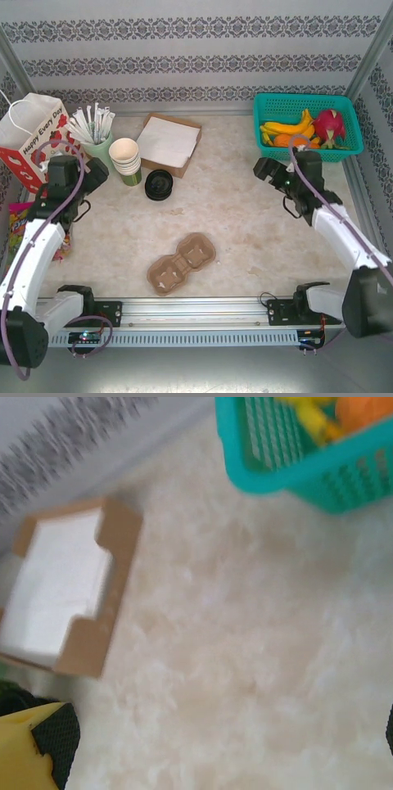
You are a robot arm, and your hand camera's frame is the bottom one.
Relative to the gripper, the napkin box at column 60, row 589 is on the left.
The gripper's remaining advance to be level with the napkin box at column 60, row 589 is 29.6 cm.
